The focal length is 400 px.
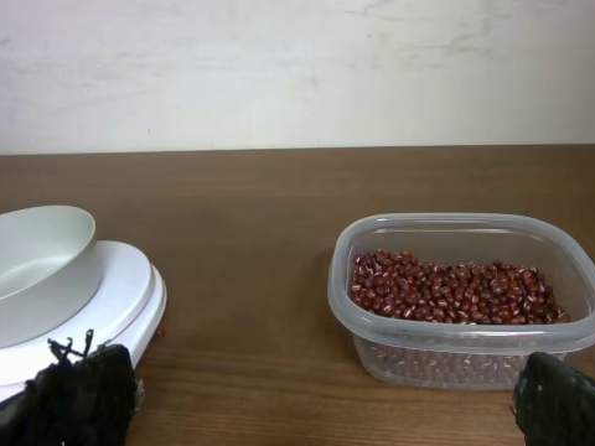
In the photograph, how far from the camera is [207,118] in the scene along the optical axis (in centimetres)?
61.9

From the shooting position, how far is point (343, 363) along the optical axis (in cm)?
28.2

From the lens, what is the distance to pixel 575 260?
0.774 ft

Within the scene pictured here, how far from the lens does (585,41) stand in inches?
18.80

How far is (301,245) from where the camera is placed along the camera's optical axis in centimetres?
40.6

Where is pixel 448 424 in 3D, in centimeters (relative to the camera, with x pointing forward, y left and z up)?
(23.5, -9.1, -12.2)

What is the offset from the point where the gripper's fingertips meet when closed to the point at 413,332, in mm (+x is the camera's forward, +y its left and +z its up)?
(113, -53, -23)

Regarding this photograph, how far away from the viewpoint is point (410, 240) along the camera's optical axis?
0.296m

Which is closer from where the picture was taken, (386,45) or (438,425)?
(438,425)

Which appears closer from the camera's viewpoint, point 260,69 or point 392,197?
point 392,197

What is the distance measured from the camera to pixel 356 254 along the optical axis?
291mm

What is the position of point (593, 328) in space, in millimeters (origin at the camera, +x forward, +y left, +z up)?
(195, -153, -55)

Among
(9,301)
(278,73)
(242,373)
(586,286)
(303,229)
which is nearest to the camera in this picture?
(586,286)

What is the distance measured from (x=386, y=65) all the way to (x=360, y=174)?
155 millimetres

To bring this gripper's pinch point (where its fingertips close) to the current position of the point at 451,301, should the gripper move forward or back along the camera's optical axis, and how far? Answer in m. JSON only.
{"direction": "forward", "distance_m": 0.162}

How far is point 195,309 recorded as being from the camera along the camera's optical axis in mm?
346

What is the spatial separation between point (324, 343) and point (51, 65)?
588mm

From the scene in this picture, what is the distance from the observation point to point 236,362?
29.4 cm

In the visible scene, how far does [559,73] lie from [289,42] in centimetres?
36.3

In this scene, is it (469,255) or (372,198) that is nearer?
(469,255)

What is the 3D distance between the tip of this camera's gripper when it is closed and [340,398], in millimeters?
184

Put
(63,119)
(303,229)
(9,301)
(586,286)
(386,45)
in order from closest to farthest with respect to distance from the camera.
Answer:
(586,286)
(9,301)
(303,229)
(386,45)
(63,119)

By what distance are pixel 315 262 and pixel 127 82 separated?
16.82 inches

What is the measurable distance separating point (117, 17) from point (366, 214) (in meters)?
0.437

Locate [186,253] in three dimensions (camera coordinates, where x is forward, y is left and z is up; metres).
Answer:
(0.414, 0.110, -0.030)

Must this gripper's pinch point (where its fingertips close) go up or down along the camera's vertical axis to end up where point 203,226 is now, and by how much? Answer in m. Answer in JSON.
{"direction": "up", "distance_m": 0.031}

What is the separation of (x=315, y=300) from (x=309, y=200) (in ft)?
0.555
